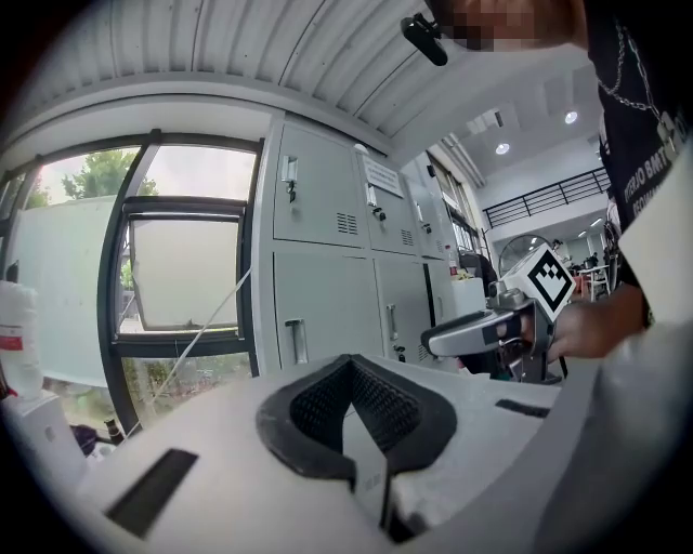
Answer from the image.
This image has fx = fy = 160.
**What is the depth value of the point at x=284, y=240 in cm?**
Maybe 36.1 cm.

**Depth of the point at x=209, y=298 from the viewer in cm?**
The camera is 86.0 cm from the point at x=209, y=298.

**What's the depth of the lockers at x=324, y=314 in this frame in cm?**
Looks like 37.5 cm.

